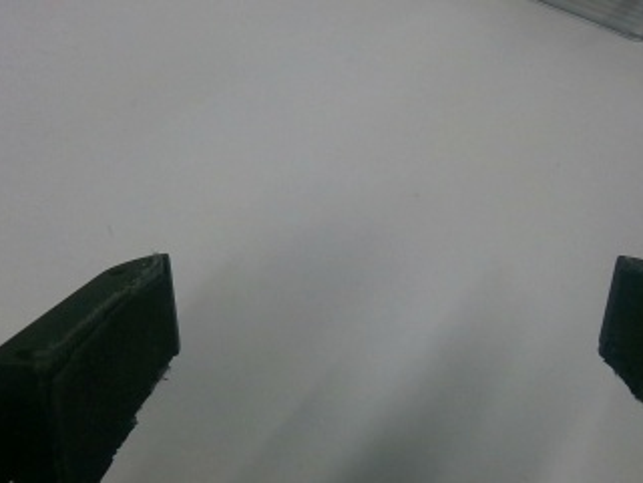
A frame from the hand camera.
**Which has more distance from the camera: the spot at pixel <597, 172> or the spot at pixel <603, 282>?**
spot at pixel <597, 172>

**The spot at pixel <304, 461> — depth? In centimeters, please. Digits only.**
13.1

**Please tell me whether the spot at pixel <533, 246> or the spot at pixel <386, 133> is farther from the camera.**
spot at pixel <386, 133>

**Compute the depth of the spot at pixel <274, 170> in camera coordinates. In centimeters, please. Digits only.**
20.0

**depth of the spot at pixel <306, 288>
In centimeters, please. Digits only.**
16.5

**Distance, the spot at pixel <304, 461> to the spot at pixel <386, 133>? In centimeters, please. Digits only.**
15.0

